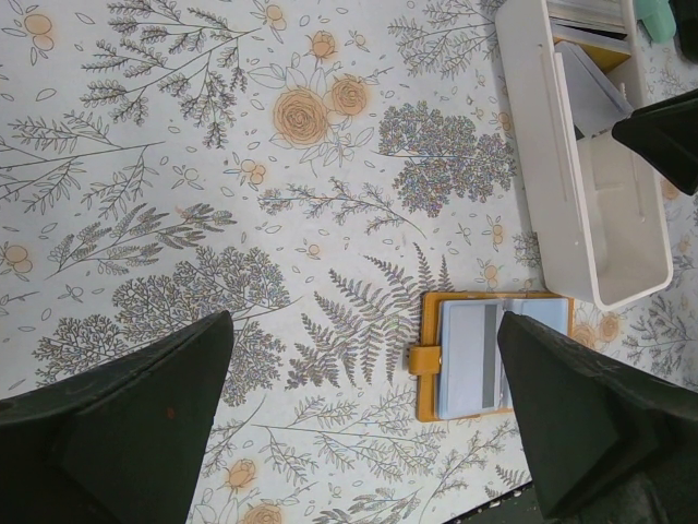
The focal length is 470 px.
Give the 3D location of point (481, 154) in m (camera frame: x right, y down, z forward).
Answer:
(0.111, -0.090, 0.387)

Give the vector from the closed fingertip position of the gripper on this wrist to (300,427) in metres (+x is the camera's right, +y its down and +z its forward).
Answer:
(-0.041, 0.097, 0.186)

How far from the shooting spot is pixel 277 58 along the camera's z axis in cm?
32.5

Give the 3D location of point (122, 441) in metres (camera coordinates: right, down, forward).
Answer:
(-0.041, 0.032, 0.086)

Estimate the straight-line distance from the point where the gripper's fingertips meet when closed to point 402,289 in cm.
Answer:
21.6

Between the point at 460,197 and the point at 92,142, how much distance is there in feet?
0.860

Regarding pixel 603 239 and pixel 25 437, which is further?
pixel 603 239

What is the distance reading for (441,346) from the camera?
0.361 m

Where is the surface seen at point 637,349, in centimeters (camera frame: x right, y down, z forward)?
(29.8, 9.0, 46.2)

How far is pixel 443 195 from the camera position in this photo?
0.374 m

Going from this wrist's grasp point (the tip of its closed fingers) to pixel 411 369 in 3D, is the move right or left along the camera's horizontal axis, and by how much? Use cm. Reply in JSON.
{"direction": "right", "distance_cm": 4.2}

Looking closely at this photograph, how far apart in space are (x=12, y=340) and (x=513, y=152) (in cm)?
38.1

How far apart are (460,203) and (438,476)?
0.224m

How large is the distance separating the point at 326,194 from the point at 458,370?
0.562ft

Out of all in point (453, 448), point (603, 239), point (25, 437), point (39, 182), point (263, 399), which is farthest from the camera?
point (603, 239)

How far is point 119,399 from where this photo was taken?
8.5 centimetres

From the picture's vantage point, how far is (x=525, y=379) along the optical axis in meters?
0.125

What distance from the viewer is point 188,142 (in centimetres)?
30.6

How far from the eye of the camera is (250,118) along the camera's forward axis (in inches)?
12.57

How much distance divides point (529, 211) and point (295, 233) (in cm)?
21.1

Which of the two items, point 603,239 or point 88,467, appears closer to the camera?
point 88,467

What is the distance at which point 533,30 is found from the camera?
0.346 metres

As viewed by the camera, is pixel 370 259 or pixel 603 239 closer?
pixel 370 259

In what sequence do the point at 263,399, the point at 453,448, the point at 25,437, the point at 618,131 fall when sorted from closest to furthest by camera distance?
the point at 25,437 → the point at 263,399 → the point at 618,131 → the point at 453,448

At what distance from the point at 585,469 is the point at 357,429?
0.277m

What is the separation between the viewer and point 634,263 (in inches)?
15.78

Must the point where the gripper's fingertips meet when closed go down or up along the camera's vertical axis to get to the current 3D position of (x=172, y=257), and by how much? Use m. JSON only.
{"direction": "up", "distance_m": 0.023}
